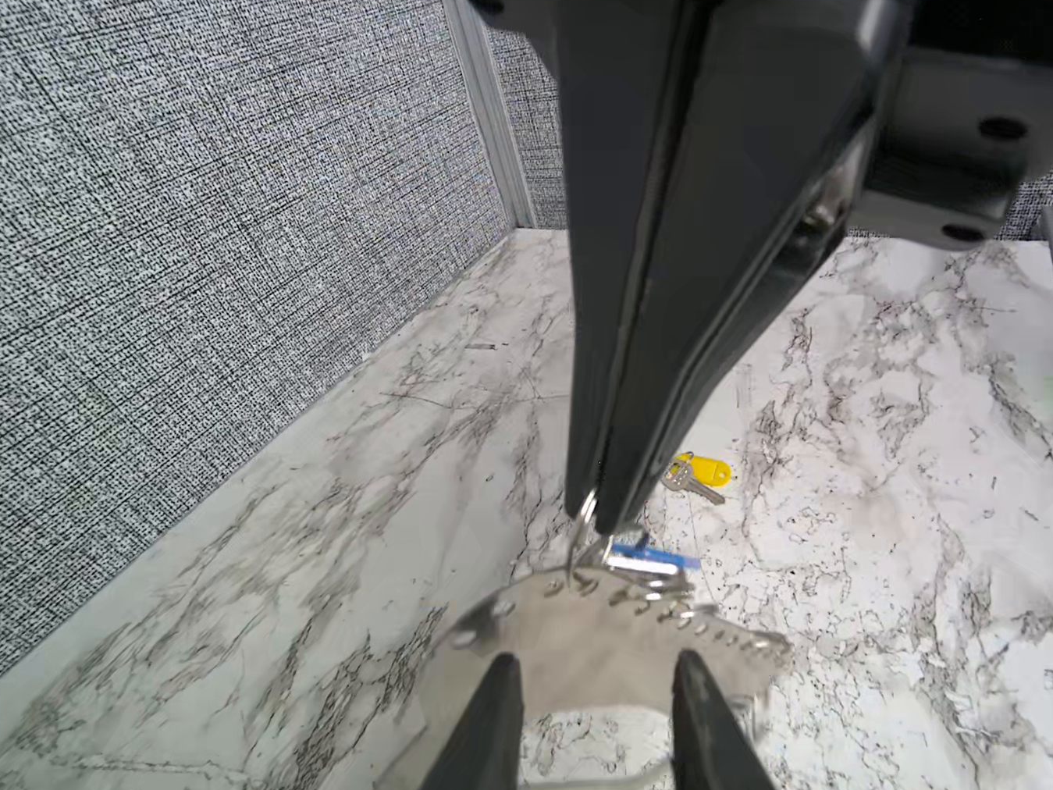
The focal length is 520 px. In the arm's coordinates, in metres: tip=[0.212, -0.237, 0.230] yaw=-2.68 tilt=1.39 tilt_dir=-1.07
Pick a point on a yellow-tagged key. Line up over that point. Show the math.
Yellow-tagged key: at (699, 474)
Going straight down, the gripper lands: below the image
Offset right in the image ~ 0.046 m
Offset up in the image ~ 0.246 m
Image right, in the arm's axes = (cos(yaw), sin(yaw)) = (cos(-2.68), sin(-2.68)) = (-0.895, -0.445)
Image up, in the arm's axes = (-sin(yaw), cos(yaw)) = (0.445, -0.895)
Move = offset right * image right + offset up * image up = 0.046 * (-0.895, -0.445) + 0.246 * (0.445, -0.895) = (0.068, -0.241) m
Target = tip + move = (0.212, -0.237) + (0.068, -0.241) = (0.280, -0.478) m
Distance to move = sqrt(0.068**2 + (-0.241)**2) = 0.250 m
Already lined up (within 0.02 m)? 0.250 >= 0.02, so no
